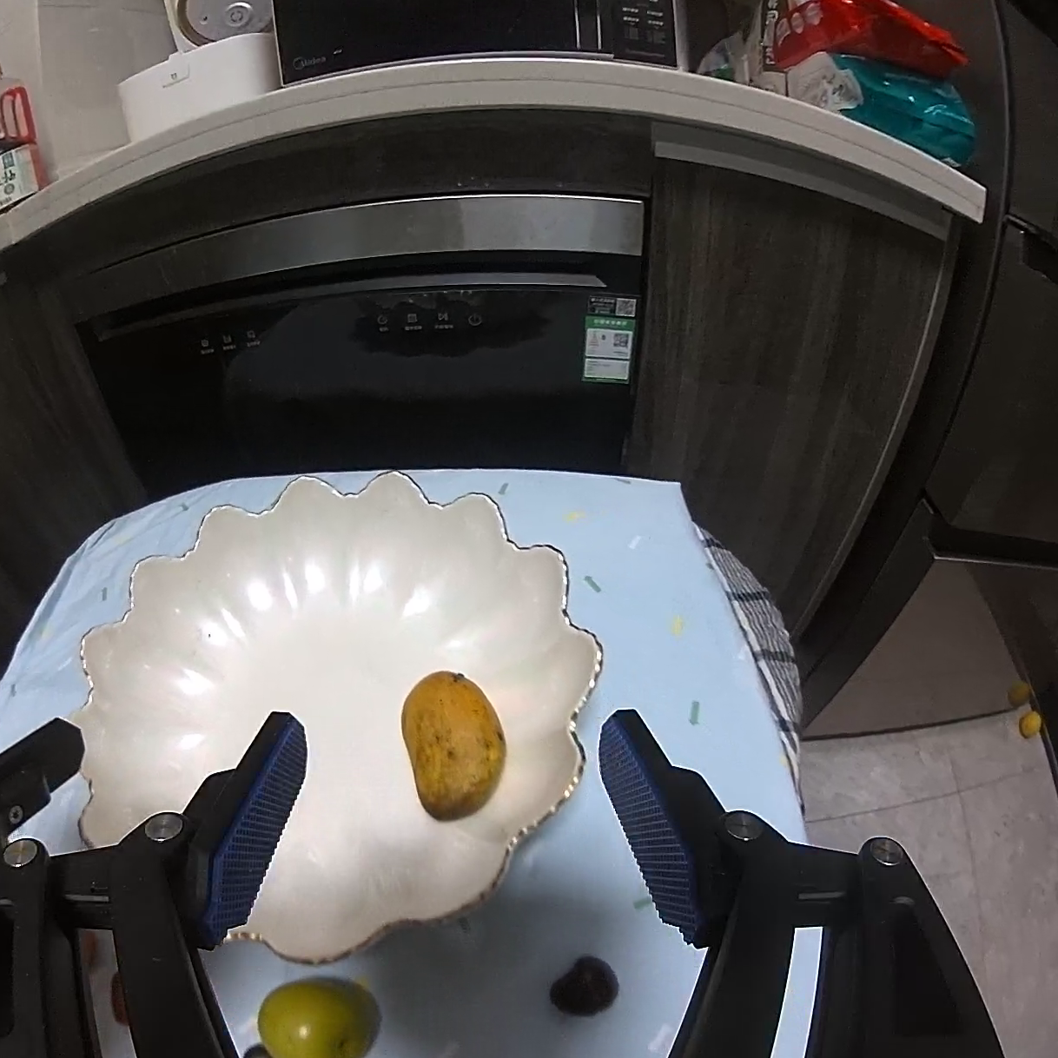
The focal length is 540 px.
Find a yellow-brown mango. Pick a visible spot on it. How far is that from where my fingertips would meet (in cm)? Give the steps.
Where the fingertips would meet: at (456, 725), depth ≈ 12.9 cm
Yellow-brown mango: at (453, 744), depth ≈ 24.0 cm
Forward = object depth − fingertip depth = 24.0 − 12.9 = 11.1 cm
Right of the fingertips ≈ 0.0 cm
Down from the fingertips ≈ 4.1 cm
Total distance = √(forward² + right² + down²) = √(11.1² + 0.0² + 4.1²) = 11.8 cm
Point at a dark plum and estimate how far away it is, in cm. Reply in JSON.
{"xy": [584, 985], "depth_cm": 17.2}
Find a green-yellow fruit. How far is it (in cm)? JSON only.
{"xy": [319, 1024], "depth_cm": 15.2}
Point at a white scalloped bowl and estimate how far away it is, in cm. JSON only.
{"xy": [271, 640], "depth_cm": 33.1}
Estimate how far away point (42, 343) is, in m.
0.428
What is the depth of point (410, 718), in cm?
25.6
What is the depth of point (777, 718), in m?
0.266
